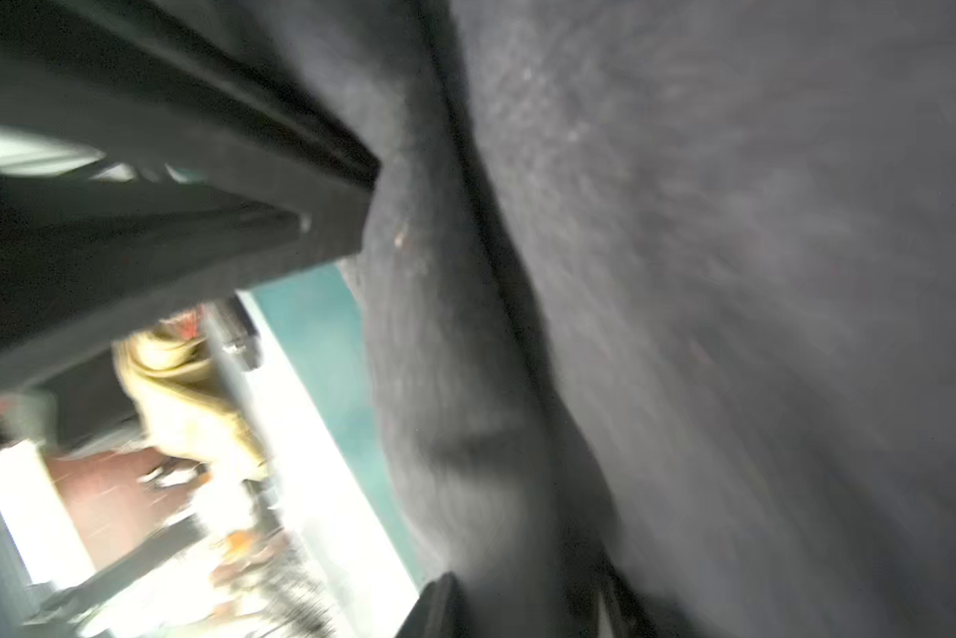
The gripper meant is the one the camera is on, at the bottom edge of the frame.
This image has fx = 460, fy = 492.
Operator: Estimate the left/right move needed to align the gripper with the grey cloth located at (754,277). [inches]
Robot: right by 1.0 in
Operator: Give the depth of the grey cloth located at (754,277) relative to the camera. [inches]
Robot: 2.0 in
